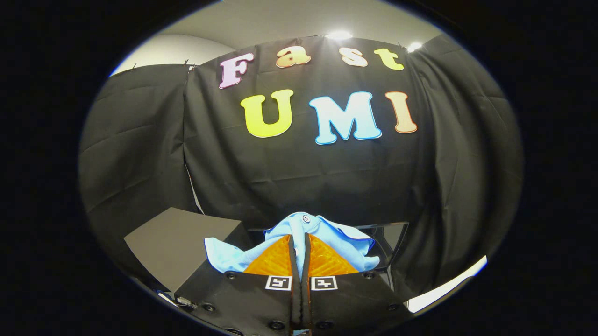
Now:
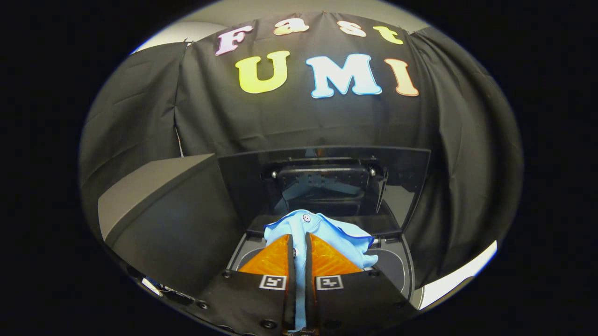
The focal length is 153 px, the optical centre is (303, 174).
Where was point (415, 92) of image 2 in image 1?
[413, 128]
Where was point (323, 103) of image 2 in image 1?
[327, 150]
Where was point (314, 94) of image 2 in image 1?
[318, 140]
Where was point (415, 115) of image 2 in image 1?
[413, 152]
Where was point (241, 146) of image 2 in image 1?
[251, 189]
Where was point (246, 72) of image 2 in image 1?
[252, 113]
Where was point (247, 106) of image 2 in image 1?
[255, 150]
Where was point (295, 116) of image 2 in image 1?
[301, 162]
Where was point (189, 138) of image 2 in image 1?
[200, 177]
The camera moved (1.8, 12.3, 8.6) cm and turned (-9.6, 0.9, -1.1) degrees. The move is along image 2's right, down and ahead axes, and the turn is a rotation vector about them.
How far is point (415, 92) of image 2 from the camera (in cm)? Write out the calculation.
Match in image 1: (413, 128)
Lens distortion: too large to triangulate
Depth by eye ≈ 56.8 cm
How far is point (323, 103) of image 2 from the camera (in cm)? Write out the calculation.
Match in image 1: (327, 150)
Lens distortion: too large to triangulate
Depth by eye ≈ 67.7 cm
